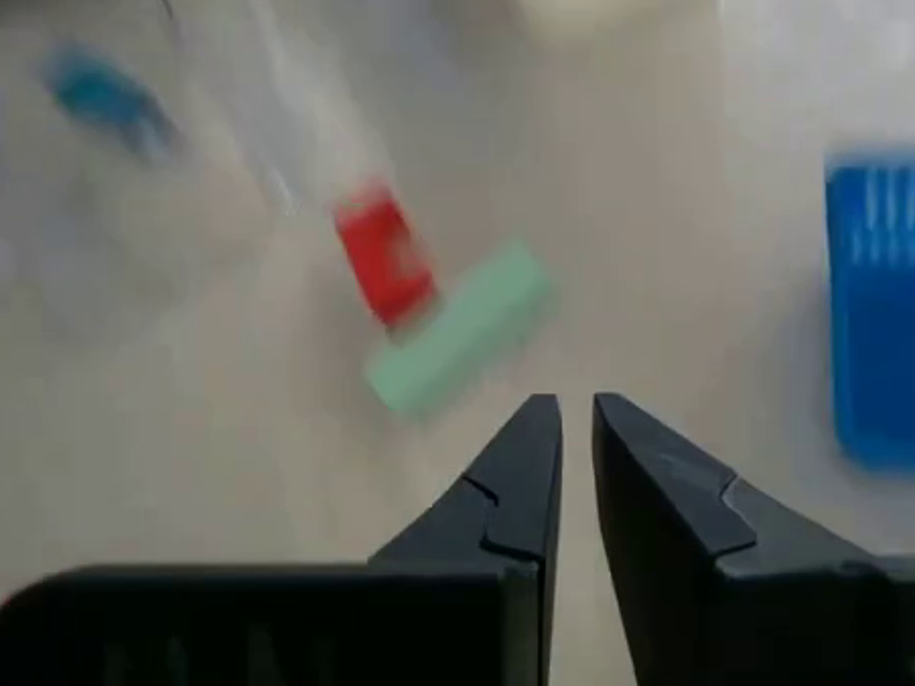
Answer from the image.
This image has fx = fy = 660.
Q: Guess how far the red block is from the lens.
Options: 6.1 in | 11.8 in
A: 11.8 in
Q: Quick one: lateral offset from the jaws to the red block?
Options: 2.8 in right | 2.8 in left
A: 2.8 in left
